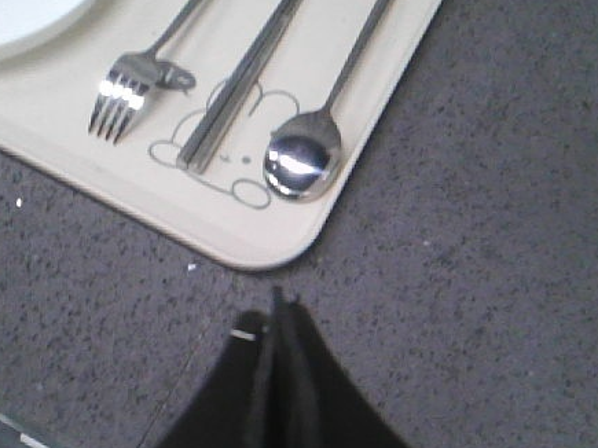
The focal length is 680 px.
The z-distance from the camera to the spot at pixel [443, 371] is 30.2 cm.
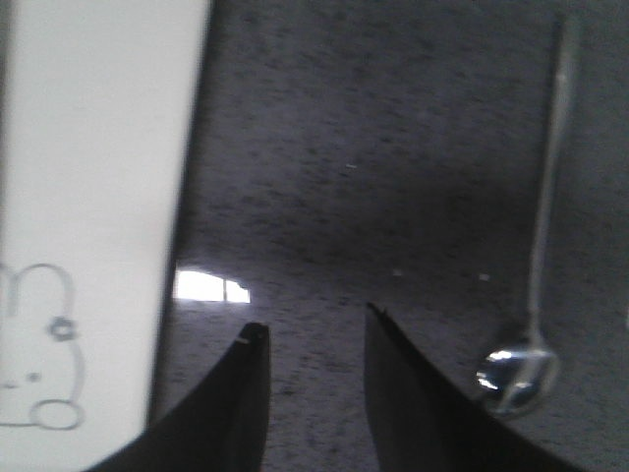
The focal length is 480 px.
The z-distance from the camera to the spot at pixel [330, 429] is 22.0 cm.
